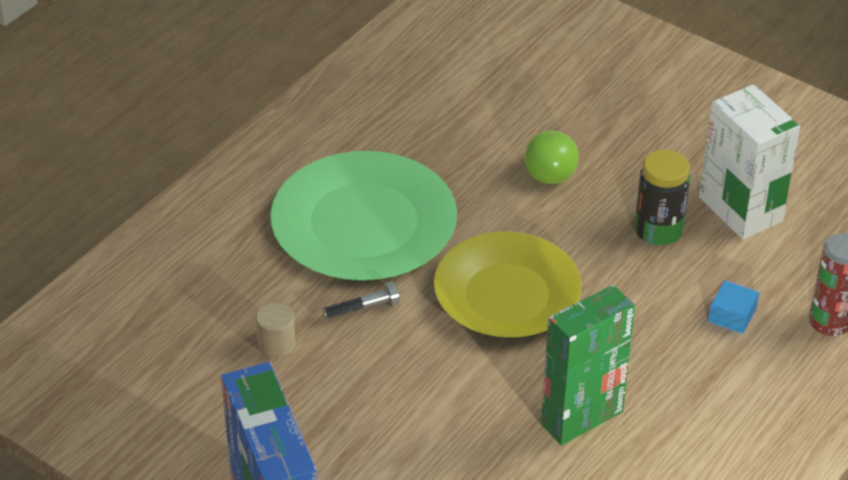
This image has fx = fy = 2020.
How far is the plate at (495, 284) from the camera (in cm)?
252.8
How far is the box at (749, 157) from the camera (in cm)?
264.3
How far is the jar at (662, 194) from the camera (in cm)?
267.9
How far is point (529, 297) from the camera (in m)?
2.532
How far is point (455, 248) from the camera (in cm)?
256.7
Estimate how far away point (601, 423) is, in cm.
238.8
